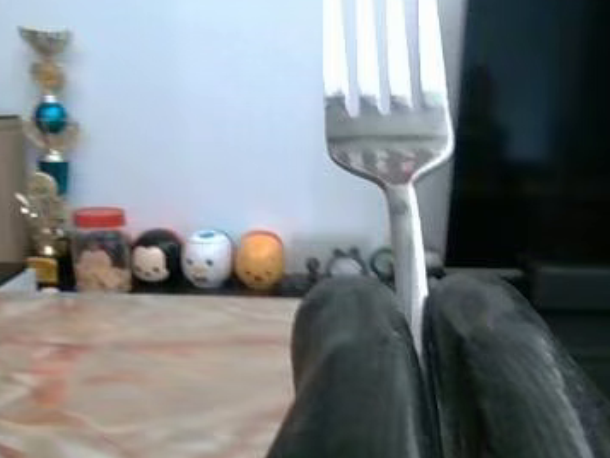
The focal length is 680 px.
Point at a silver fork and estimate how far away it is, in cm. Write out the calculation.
Pixel: (388, 142)
Edges: (330, 155), (454, 140)
Span in pixels = √((454 − 330)² + (155 − 140)²) = 125 px
Actual span ≈ 2.2 cm
Distance = focal length × actual span ÷ span in pixels = 680 × 2.2 ÷ 125 = 12.0 cm
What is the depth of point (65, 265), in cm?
140.8
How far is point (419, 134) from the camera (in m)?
0.12
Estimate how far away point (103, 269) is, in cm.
132.0
